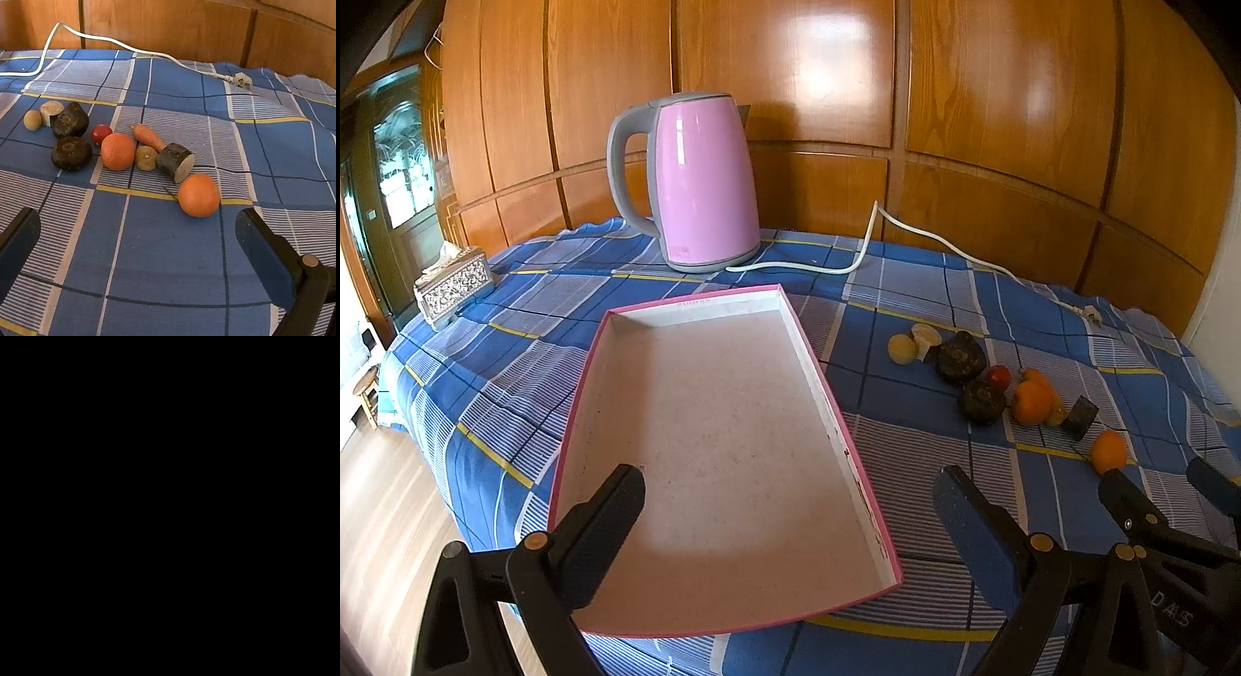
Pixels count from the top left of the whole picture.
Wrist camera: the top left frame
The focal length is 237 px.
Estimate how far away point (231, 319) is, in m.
0.13
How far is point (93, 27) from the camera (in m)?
0.51
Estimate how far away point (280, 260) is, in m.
0.06
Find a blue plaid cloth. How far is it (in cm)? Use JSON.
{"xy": [181, 255], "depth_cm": 17.9}
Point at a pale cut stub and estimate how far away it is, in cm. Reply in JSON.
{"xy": [51, 111], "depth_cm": 29.4}
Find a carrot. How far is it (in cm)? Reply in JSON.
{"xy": [148, 137], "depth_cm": 27.9}
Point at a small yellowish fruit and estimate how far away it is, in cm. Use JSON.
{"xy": [145, 158], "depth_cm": 24.5}
